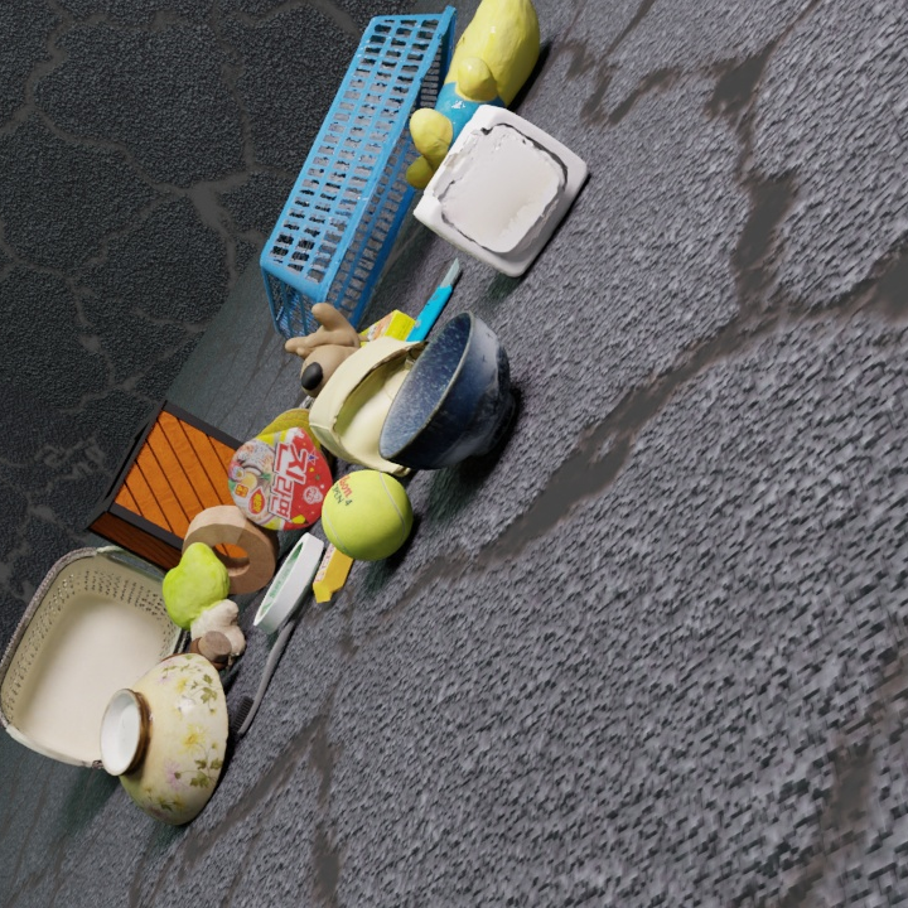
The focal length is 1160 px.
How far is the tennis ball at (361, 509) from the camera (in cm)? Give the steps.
Edge pixels: (320, 515), (414, 515)
Real size ≈ 6.7 cm
Size in the image = 414 - 320 = 94 px
Depth = focal length * real size / size in the image = 1160 * 6.7 / 94 = 82.7 cm
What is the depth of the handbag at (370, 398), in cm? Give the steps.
Edge pixels: (387, 337), (388, 473)
Real size ≈ 11.0 cm
Size in the image = sqrt((388 - 387)^2 + (473 - 337)^2) = 136 px
Depth = focal length * real size / size in the image = 1160 * 11.0 / 136 = 93.8 cm
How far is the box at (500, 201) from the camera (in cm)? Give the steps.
Edge pixels: (540, 128), (463, 252)
Real size ≈ 11.0 cm
Size in the image = sqrt((540 - 463)^2 + (252 - 128)^2) = 146 px
Depth = focal length * real size / size in the image = 1160 * 11.0 / 146 = 87.4 cm
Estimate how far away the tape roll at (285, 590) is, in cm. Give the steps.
Edge pixels: (316, 536), (263, 632)
Real size ≈ 9.5 cm
Size in the image = sqrt((316 - 263)^2 + (632 - 536)^2) = 110 px
Depth = focal length * real size / size in the image = 1160 * 9.5 / 110 = 100.2 cm
